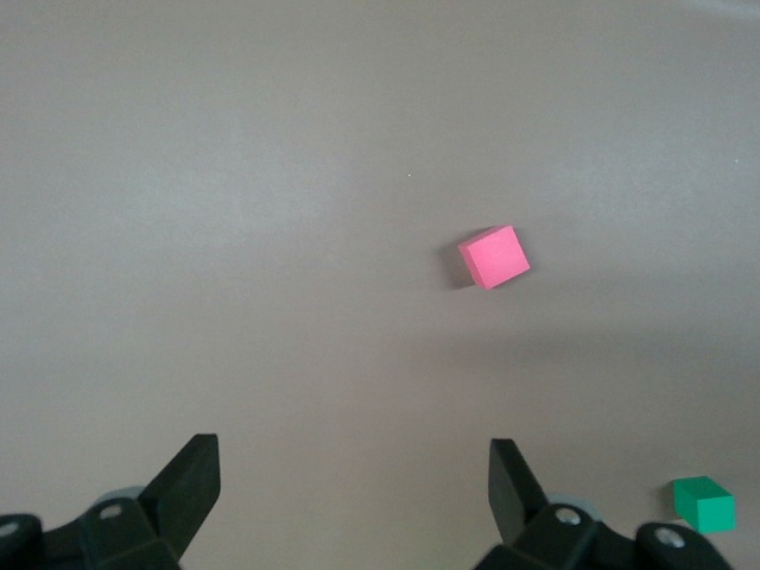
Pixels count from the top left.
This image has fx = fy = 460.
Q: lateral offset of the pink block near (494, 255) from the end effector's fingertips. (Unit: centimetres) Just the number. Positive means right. 14.3
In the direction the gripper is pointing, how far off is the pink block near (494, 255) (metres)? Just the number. 0.399
